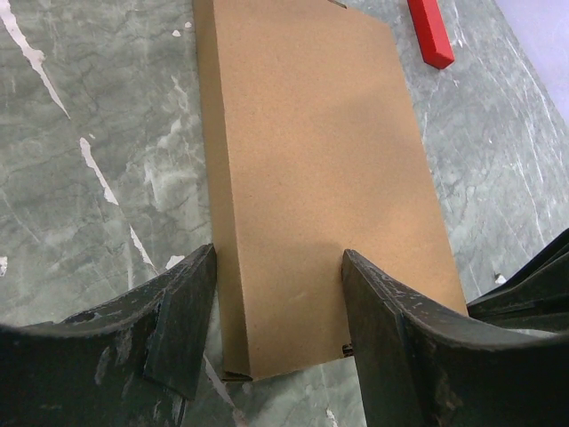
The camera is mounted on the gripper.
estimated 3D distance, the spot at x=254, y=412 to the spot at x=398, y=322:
90 mm
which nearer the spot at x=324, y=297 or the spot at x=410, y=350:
The spot at x=410, y=350
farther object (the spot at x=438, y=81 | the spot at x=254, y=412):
The spot at x=438, y=81
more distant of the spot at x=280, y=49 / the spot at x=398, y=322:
The spot at x=280, y=49
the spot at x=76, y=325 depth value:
67 mm
